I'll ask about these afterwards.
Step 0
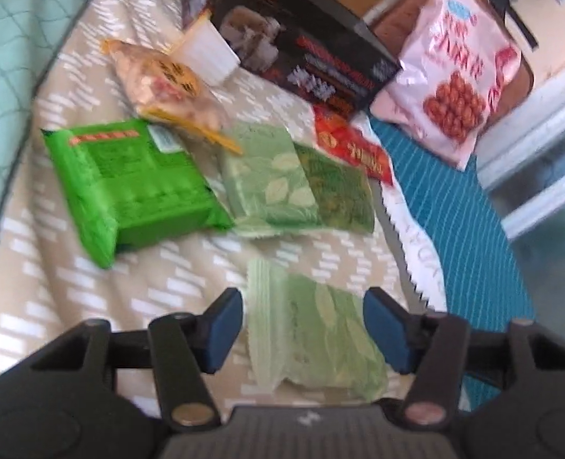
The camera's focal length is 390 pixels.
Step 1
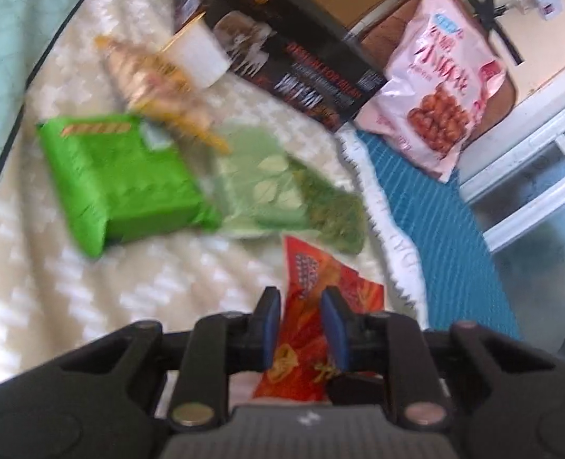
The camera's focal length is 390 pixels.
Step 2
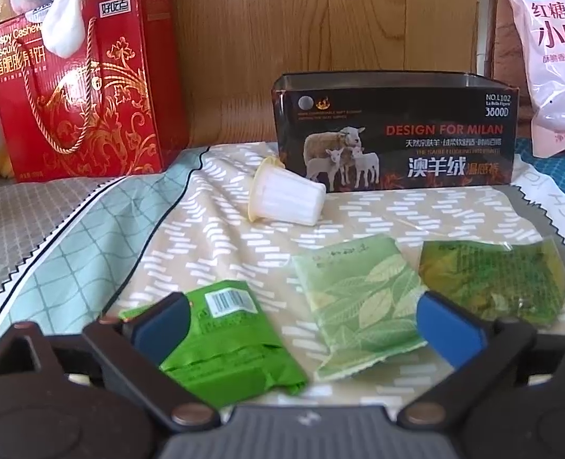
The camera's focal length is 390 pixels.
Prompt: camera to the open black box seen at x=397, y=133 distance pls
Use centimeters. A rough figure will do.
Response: 28

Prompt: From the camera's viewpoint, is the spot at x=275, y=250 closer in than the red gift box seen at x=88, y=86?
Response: yep

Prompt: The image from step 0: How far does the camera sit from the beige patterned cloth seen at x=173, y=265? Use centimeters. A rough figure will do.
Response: 17

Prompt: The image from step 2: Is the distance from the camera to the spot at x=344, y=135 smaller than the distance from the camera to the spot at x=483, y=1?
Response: yep

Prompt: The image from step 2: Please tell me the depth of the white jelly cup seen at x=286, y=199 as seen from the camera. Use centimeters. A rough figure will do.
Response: 25

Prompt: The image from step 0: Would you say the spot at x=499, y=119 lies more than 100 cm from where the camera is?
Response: nope

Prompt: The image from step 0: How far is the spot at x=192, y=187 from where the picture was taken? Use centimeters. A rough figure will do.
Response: 18

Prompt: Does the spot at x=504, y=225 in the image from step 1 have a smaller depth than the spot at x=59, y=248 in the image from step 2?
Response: nope

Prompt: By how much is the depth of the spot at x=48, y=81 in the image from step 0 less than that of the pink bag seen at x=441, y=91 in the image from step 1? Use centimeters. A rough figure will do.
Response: 29

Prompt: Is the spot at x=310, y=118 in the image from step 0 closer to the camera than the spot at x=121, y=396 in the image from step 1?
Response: nope

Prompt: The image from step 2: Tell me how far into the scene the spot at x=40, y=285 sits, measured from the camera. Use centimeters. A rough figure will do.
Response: 21

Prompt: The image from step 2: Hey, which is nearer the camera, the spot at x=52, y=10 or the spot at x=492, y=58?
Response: spot at x=52, y=10

